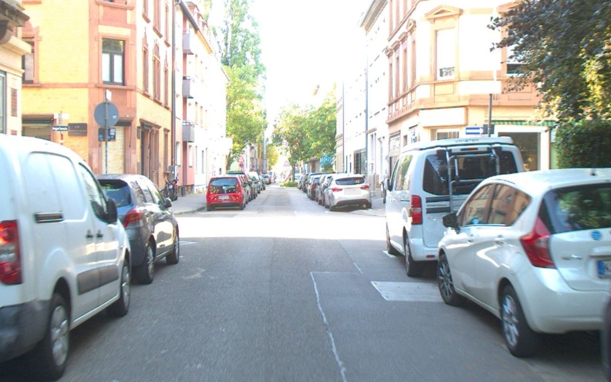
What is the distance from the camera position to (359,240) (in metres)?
18.1

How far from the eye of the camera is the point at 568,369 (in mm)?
6482

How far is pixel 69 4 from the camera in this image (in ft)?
106

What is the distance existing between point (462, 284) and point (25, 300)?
528 centimetres

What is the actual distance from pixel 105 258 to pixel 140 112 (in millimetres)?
27807

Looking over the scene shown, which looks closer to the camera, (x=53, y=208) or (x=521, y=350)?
(x=53, y=208)

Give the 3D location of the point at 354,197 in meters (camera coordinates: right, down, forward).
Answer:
(2.05, 0.27, 34.18)

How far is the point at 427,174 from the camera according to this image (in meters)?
11.8

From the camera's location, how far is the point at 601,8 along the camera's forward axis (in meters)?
10.9

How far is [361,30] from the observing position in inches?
2243

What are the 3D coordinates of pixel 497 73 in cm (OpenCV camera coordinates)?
(746, -433, 3123)

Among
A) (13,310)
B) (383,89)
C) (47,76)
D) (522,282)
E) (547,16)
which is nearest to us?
(13,310)

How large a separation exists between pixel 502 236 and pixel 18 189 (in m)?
4.27

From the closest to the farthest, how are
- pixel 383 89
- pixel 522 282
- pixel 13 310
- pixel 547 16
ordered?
pixel 13 310
pixel 522 282
pixel 547 16
pixel 383 89

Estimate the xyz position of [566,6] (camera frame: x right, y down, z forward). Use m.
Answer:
(3.80, -2.56, 11.64)

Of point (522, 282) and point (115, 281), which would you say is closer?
point (522, 282)

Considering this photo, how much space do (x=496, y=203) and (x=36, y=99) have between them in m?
28.0

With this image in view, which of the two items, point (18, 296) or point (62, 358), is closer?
point (18, 296)

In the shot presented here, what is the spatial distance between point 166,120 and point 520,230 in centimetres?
3743

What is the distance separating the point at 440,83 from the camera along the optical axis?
32.3 meters

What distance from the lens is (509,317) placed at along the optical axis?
7.17 m

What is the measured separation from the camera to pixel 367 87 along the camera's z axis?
176 feet

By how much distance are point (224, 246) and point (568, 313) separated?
415 inches
